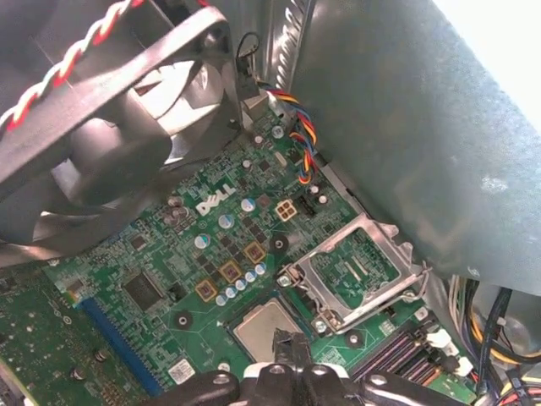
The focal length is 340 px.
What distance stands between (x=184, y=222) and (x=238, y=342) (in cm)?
7.9

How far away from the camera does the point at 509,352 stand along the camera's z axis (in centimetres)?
19.8

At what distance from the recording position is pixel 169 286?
0.672 ft

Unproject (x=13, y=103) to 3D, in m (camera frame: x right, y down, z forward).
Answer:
(-0.052, -0.021, 0.067)

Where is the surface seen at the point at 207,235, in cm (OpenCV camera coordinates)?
(-3.9, 1.8, 20.7)

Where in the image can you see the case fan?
(109, 110)

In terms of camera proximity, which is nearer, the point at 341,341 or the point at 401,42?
the point at 401,42

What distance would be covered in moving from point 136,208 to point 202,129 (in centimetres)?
4.8

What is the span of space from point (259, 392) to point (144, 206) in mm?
100

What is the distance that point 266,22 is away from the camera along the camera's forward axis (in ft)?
0.499

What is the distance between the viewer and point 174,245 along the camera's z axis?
8.12 inches

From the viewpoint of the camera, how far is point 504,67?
0.072m

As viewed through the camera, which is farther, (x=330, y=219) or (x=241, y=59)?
(x=330, y=219)

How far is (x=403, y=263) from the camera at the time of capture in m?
0.184

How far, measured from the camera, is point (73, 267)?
8.00 inches

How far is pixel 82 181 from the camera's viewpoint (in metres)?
0.095

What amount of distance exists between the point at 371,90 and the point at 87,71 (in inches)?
3.62

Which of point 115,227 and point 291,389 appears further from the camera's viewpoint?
point 115,227
